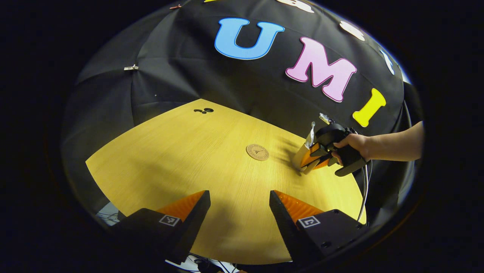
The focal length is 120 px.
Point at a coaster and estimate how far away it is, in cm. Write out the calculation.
Position in the image: (257, 152)
Edge pixels: (246, 146), (268, 157)
Apparent size = sqrt((268 - 246)^2 + (157 - 146)^2) = 25 px
Real size: about 8.9 cm
Distance = focal length * real size / apparent size = 120 * 8.9 / 25 = 42.7 cm
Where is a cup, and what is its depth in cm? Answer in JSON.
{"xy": [298, 157], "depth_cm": 41.6}
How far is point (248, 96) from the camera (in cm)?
62.7
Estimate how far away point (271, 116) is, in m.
0.68
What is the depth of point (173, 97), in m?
0.61
